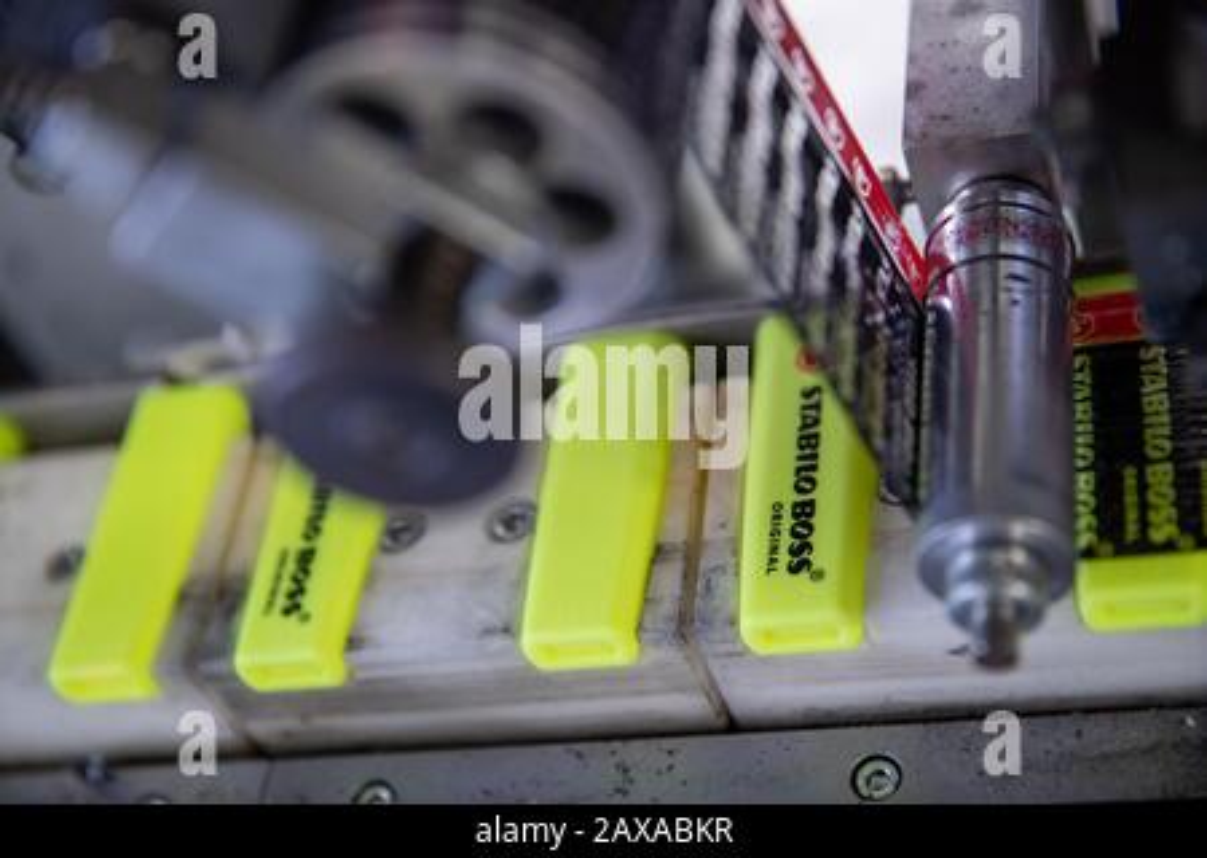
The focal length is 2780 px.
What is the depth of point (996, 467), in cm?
52.2
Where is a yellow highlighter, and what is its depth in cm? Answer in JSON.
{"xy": [602, 500], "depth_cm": 65.1}
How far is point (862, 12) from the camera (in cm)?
71.0
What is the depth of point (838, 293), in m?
0.570
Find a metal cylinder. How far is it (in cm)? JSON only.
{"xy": [999, 416], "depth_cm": 53.1}
